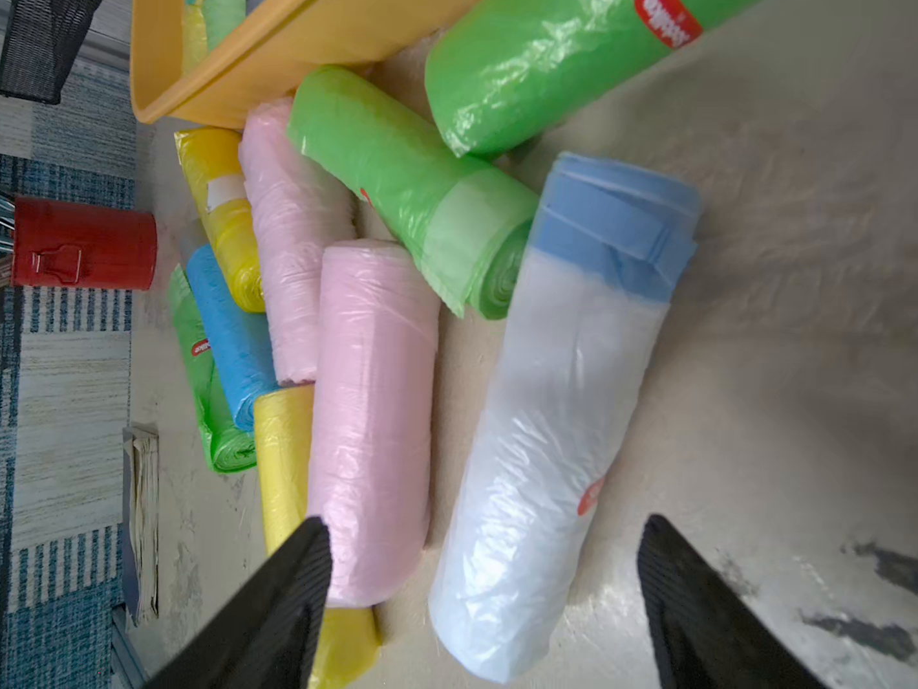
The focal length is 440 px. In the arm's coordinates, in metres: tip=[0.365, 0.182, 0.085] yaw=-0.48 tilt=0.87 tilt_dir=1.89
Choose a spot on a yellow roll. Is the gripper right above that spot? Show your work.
Yellow roll: at (350, 642)
Going straight down, the gripper lands at: (568, 502)
Error right in the picture ≈ -0.131 m
Error up in the picture ≈ -0.094 m
Picture right, in the arm's axes = (cos(yaw), sin(yaw)) = (cos(-0.48), sin(-0.48)) = (0.887, -0.462)
Picture up, in the arm's axes = (-sin(yaw), cos(yaw)) = (0.462, 0.887)
Move = error right * picture right + error up * picture up = -0.131 * (0.887, -0.462) + (-0.094) * (0.462, 0.887) = (-0.160, -0.023) m
New position = tip + move = (0.365, 0.182) + (-0.160, -0.023) = (0.205, 0.159) m
Distance to move = sqrt((-0.160)^2 + (-0.023)^2) = 0.162 m
Lined up (within 0.02 m)? 0.162 >= 0.02, so no
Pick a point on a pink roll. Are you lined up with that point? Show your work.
Pink roll: at (380, 302)
Going straight down, the gripper lands at: (568, 502)
Error right in the picture ≈ -0.079 m
Error up in the picture ≈ 0.056 m
Picture right, in the arm's axes = (cos(yaw), sin(yaw)) = (cos(-0.48), sin(-0.48)) = (0.887, -0.462)
Picture up, in the arm's axes = (-sin(yaw), cos(yaw)) = (0.462, 0.887)
Move = error right * picture right + error up * picture up = -0.079 * (0.887, -0.462) + 0.056 * (0.462, 0.887) = (-0.044, 0.086) m
New position = tip + move = (0.365, 0.182) + (-0.044, 0.086) = (0.321, 0.268) m
Distance to move = sqrt((-0.044)^2 + 0.086^2) = 0.097 m
Lined up (within 0.02 m)? 0.097 >= 0.02, so no
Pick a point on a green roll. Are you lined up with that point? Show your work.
Green roll: at (453, 207)
Going straight down, the gripper lands at: (568, 502)
Error right in the picture ≈ -0.039 m
Error up in the picture ≈ 0.085 m
Picture right, in the arm's axes = (cos(yaw), sin(yaw)) = (cos(-0.48), sin(-0.48)) = (0.887, -0.462)
Picture up, in the arm's axes = (-sin(yaw), cos(yaw)) = (0.462, 0.887)
Move = error right * picture right + error up * picture up = -0.039 * (0.887, -0.462) + 0.085 * (0.462, 0.887) = (0.005, 0.093) m
New position = tip + move = (0.365, 0.182) + (0.005, 0.093) = (0.370, 0.275) m
Distance to move = sqrt(0.005^2 + 0.093^2) = 0.093 m
Lined up (within 0.02 m)? 0.093 >= 0.02, so no
